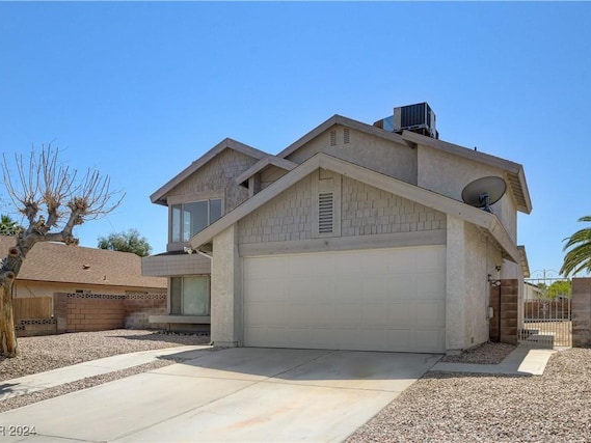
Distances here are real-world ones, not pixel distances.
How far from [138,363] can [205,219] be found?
397 inches

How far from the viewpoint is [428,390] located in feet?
27.9

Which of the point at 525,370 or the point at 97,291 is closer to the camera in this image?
the point at 525,370

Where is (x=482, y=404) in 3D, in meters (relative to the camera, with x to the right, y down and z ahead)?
(2.54, 2.48, 7.47)

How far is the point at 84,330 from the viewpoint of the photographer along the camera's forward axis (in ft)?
69.8

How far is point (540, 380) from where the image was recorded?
29.4ft

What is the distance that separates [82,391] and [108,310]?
42.2 feet

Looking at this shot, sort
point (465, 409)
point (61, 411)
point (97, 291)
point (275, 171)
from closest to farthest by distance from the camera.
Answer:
point (465, 409), point (61, 411), point (275, 171), point (97, 291)

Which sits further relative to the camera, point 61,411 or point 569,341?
point 569,341

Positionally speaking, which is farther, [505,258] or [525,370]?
[505,258]

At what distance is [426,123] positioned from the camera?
63.7 feet

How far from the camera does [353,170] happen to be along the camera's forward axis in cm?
1308

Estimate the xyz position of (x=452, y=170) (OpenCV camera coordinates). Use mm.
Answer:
(5171, -1679, 18171)

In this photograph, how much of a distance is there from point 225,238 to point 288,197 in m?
2.09

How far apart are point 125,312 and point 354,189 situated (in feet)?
45.2

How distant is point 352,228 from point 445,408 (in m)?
6.31

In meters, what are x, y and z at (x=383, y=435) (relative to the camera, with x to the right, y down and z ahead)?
(1.05, 2.54, 6.56)

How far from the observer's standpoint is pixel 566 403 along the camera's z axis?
726 centimetres

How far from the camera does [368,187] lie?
13.2 metres

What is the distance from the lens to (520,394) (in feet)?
25.8

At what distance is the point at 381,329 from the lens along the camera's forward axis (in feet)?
41.6

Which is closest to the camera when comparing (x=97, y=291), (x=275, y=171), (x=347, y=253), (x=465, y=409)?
(x=465, y=409)

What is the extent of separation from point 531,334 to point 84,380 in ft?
41.8
